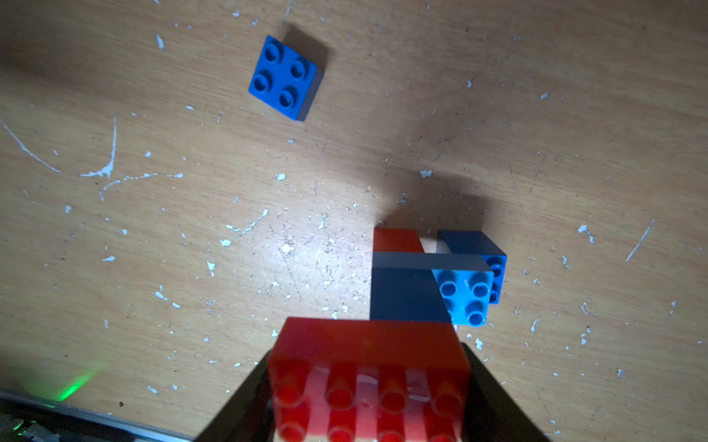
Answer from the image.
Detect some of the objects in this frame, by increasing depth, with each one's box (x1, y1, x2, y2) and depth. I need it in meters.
light blue toy brick: [432, 269, 493, 327]; 0.131 m
blue toy brick: [249, 36, 323, 121]; 0.143 m
blue toy brick: [437, 231, 507, 304]; 0.162 m

